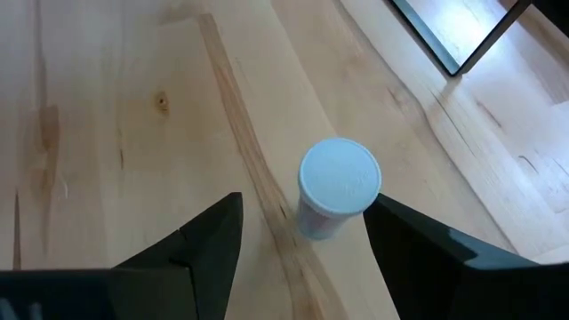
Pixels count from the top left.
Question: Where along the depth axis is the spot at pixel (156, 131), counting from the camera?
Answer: 0.171 m

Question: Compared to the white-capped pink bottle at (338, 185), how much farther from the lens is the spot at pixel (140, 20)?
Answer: 0.122 m

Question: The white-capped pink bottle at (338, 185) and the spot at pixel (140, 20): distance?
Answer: 0.205 m

